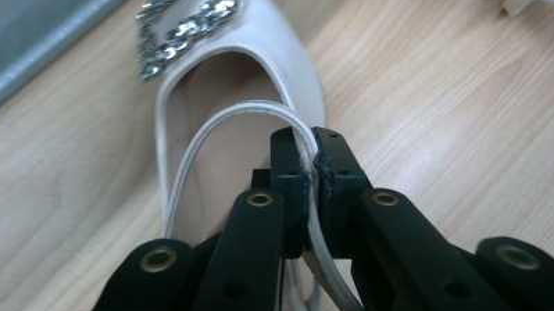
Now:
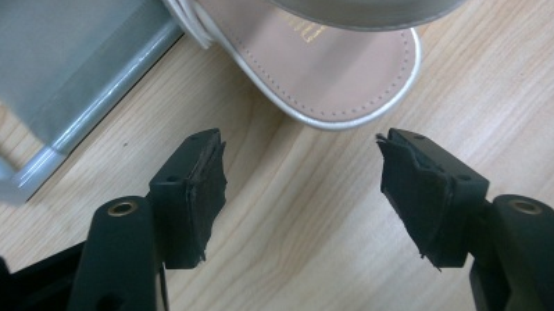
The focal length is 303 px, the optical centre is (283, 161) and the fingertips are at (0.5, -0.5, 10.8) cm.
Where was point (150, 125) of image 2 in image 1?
[23, 143]
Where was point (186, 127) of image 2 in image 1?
[63, 147]
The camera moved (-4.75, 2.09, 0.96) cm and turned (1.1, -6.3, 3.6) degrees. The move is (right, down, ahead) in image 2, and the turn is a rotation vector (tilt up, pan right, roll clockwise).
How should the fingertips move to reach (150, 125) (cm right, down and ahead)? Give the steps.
In image 1: (23, 143)
Lens distortion: small
With the camera's turn undone = (23, 143) rotated by (-1.1, 6.3, -3.6) degrees = (76, 164)
Disparity in x = 76 - 150 = -74 px
Pixels from centre = 76 - 283 = -207 px
Depth = (focal length * move right - pixels from centre * move ahead) / disparity = (303 * (-4.75) - (-207) * 0.96) / (-74) = (-1439.25 - (-198.72)) / (-74) = -1240.53 / (-74) = 16.8 cm
Right of the camera = (x - centre x) * depth / focal length = (150 - 283) * 16.8 / 303 = -7.4 cm
Down from the camera = (y - centre y) * depth / focal length = (125 - 161) * 16.8 / 303 = -2.0 cm
From the fingertips = (right, down, depth) - fingertips = (-7.4, -2.0, 16.8) - (0.5, -0.5, 10.8) = (-7.9, -1.5, 6.0) cm
Would the fingertips close on that exact spot? no
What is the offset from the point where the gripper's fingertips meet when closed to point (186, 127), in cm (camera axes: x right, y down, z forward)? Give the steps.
In image 1: (63, 147)
Lens distortion: small
With the camera's turn undone = (63, 147) rotated by (-1.1, 6.3, -3.6) degrees = (110, 165)
Disparity in x = 110 - 186 = -76 px
Pixels from centre = 110 - 283 = -173 px
Depth = (focal length * move right - pixels from centre * move ahead) / disparity = (303 * (-4.75) - (-173) * 0.96) / (-76) = (-1439.25 - (-166.08)) / (-76) = -1273.17 / (-76) = 16.8 cm
Right of the camera = (x - centre x) * depth / focal length = (186 - 283) * 16.8 / 303 = -5.4 cm
Down from the camera = (y - centre y) * depth / focal length = (127 - 161) * 16.8 / 303 = -1.9 cm
From the fingertips = (right, down, depth) - fingertips = (-5.4, -1.9, 16.8) - (0.5, -0.5, 10.8) = (-5.9, -1.4, 6.0) cm
Would the fingertips close on that exact spot? no
